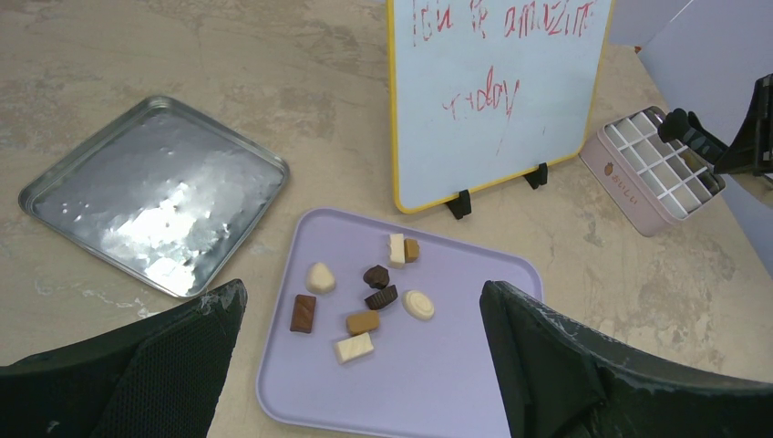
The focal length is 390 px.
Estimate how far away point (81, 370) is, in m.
0.068
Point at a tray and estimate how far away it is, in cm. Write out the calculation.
Position in the image: (159, 192)
Edges: (84, 141), (242, 241)
Span in pixels = √((242 − 84)² + (241 − 141)²) = 187 px
True span ≈ 19.1 cm
Depth = focal length × true span / span in pixels = 390 × 19.1 / 187 = 39.8 cm
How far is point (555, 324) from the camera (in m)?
0.101
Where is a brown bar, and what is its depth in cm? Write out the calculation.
Position in the image: (302, 323)
Edges: (300, 331), (306, 296)
Span in pixels = √((306 − 300)² + (331 − 296)²) = 36 px
True span ≈ 3.3 cm
Depth = focal length × true span / span in pixels = 390 × 3.3 / 36 = 35.8 cm
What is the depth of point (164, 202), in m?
0.398
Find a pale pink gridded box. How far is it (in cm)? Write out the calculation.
Position in the image: (658, 182)
Edges: (615, 122), (688, 216)
Span in pixels = √((688 − 615)² + (216 − 122)²) = 119 px
True span ≈ 18.0 cm
Depth = focal length × true span / span in pixels = 390 × 18.0 / 119 = 59.0 cm
